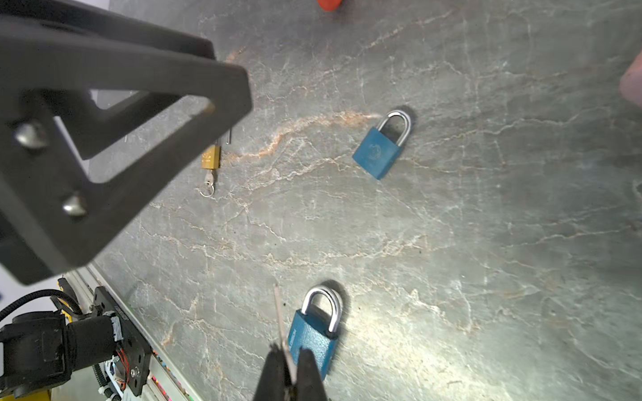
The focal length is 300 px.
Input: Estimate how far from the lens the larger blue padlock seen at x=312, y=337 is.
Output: 22.4 cm
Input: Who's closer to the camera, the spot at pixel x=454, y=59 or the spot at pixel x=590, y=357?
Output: the spot at pixel x=590, y=357
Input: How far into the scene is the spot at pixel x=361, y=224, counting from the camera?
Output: 22.0 cm
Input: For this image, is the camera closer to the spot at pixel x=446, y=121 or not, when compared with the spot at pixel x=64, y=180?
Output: no
